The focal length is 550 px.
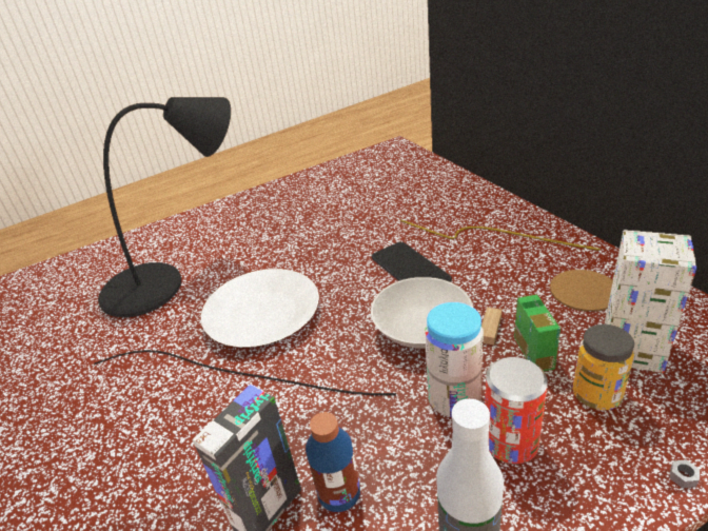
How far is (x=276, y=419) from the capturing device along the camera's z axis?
58.5 cm

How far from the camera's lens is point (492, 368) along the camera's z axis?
63.6 centimetres

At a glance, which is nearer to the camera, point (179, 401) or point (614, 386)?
point (614, 386)

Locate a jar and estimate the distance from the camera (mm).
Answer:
(603, 367), 672 mm

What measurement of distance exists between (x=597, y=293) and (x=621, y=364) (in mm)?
249

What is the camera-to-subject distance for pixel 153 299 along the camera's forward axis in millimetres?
993

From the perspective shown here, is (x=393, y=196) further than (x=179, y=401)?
Yes

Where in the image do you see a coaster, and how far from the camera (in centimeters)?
[582, 290], 90.6 centimeters

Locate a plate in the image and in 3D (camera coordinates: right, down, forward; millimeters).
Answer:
(259,308), at (-168, 76, 961)

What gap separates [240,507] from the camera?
1.881ft

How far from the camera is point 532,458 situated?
67.4 centimetres

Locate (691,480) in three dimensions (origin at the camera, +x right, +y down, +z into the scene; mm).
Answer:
(371, 237, 618)

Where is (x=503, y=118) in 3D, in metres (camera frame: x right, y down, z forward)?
(0.348, -0.344, 1.294)

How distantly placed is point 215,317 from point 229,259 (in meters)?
0.198

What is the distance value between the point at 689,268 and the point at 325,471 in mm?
483

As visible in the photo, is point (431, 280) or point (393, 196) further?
point (393, 196)

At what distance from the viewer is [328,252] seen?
1087 millimetres

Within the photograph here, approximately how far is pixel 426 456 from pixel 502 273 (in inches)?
15.68

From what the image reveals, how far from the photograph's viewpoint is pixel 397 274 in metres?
0.989

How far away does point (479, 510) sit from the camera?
1.599 feet
